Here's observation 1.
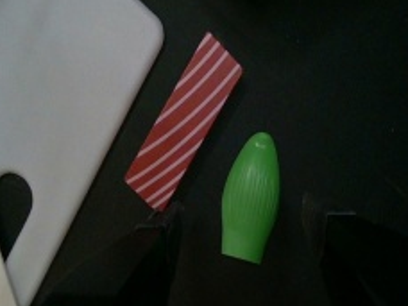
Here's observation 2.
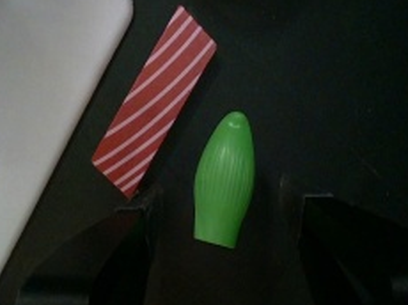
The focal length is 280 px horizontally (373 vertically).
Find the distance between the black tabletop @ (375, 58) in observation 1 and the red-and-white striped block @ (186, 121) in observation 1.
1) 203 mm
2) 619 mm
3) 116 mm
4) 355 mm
3)
